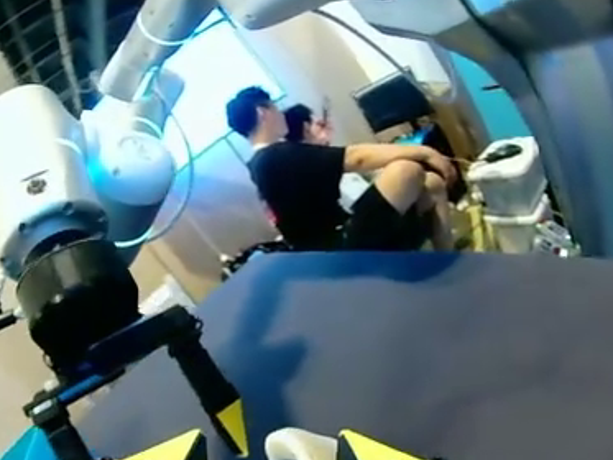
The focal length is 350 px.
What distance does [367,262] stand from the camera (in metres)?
0.587

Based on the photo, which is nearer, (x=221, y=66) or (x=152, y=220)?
(x=152, y=220)

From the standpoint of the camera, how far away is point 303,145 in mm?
1295

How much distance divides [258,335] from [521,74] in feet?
2.232

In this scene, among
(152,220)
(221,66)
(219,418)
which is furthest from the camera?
(221,66)

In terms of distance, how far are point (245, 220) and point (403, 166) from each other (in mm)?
1215

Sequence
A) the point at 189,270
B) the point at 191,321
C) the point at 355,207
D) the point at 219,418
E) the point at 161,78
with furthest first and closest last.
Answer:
the point at 189,270 > the point at 355,207 > the point at 161,78 > the point at 191,321 > the point at 219,418

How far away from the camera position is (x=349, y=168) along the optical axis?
1.225 m

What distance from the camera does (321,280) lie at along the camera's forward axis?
2.055 feet

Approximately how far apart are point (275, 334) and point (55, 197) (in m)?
0.421

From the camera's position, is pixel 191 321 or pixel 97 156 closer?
pixel 191 321

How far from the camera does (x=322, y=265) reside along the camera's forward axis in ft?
2.258

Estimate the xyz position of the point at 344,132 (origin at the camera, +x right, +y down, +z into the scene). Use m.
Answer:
(0.291, -0.748, 2.565)

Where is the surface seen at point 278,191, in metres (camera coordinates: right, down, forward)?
(-0.104, -0.148, 1.320)

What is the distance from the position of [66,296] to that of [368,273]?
469 mm

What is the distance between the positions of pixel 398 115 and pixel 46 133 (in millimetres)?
2488

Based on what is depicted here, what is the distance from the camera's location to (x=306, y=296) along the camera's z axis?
60.1 centimetres

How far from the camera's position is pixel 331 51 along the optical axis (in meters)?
2.594

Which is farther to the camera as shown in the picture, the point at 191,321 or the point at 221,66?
the point at 221,66

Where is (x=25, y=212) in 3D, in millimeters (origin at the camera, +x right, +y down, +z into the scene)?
(-184, -23, 177)

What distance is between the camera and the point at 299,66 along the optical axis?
2.436m

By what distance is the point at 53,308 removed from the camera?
0.128m

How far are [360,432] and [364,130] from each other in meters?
2.597
